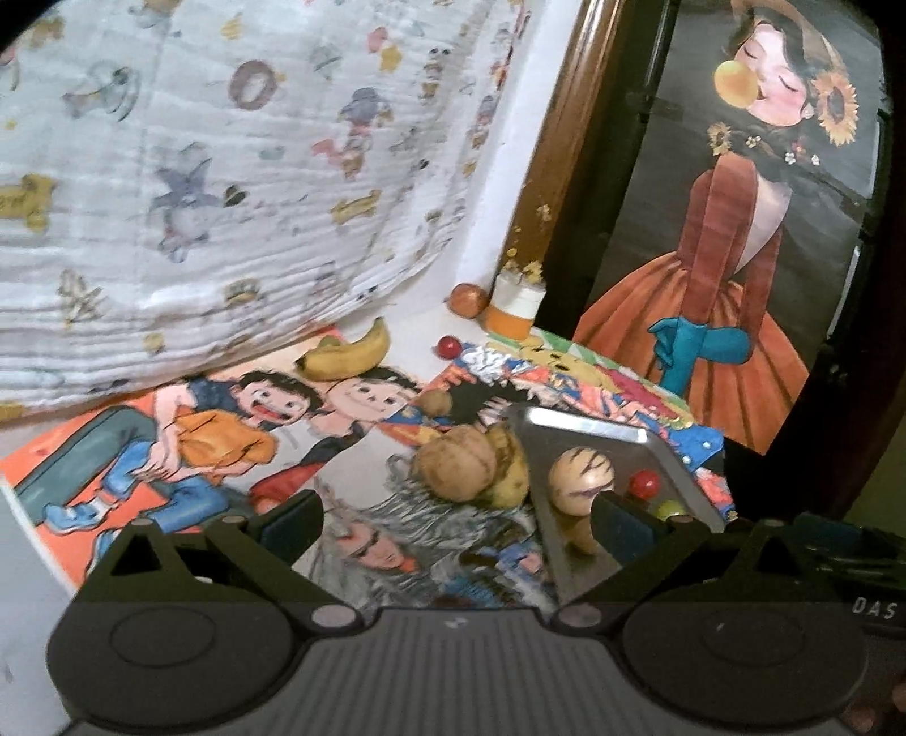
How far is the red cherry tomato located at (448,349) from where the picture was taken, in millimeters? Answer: That's 527mm.
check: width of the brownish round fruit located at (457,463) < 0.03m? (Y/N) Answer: N
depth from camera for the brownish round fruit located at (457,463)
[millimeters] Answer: About 264mm from the camera.
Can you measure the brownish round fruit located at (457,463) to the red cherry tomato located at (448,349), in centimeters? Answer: 28.2cm
